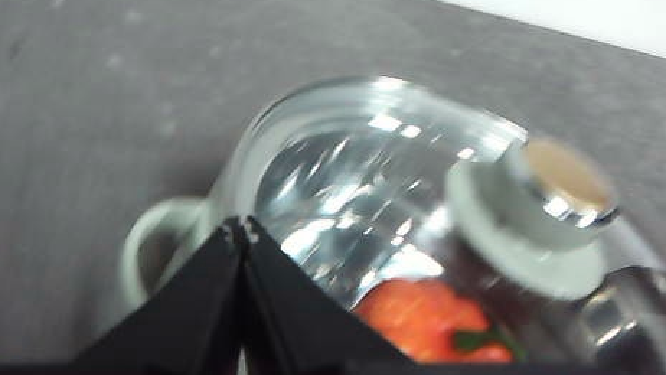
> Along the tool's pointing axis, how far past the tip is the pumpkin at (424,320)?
Around 12.9 centimeters to go.
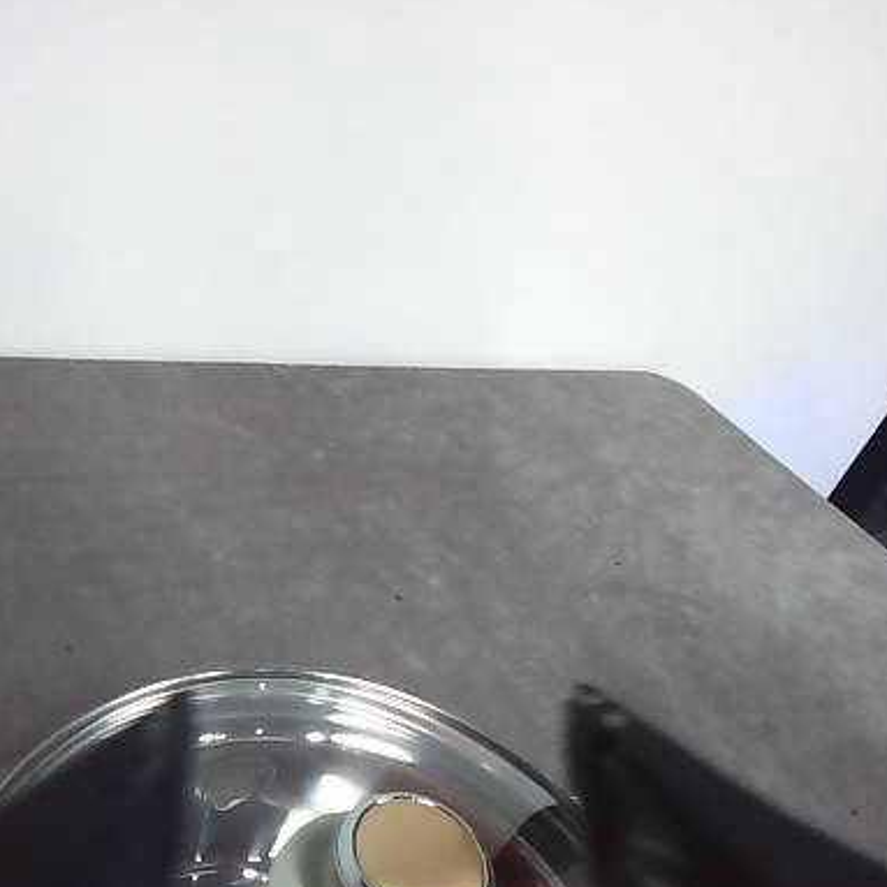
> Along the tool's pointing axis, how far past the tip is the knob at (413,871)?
Around 11.3 centimeters to go.
